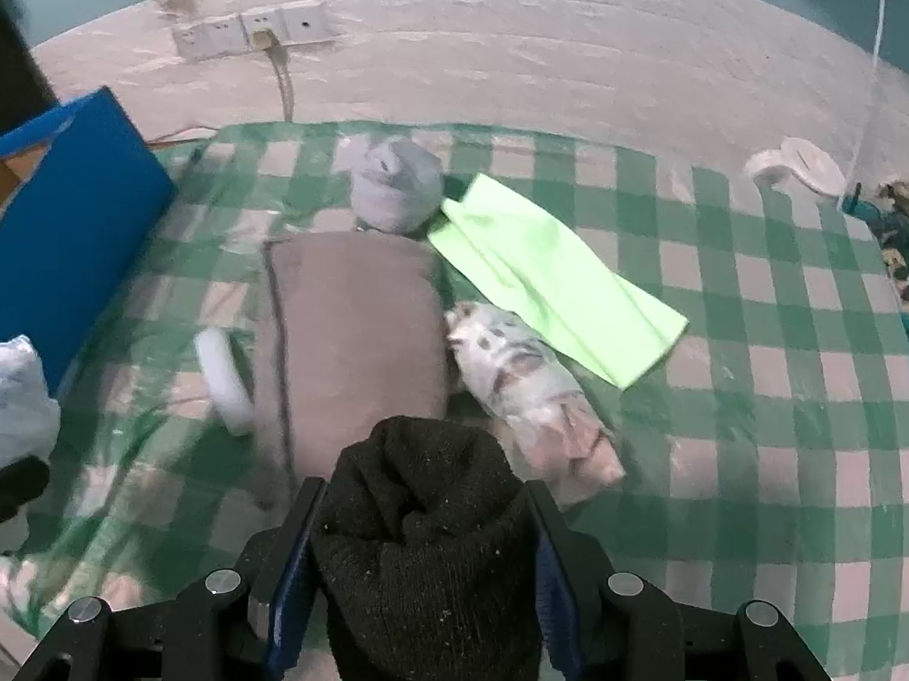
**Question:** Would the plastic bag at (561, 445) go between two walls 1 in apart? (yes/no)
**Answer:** no

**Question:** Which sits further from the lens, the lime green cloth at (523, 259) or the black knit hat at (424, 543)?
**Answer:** the lime green cloth

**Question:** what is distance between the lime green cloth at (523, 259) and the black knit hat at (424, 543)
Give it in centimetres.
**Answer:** 22.4 cm

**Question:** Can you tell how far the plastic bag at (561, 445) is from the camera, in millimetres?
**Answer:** 199 mm

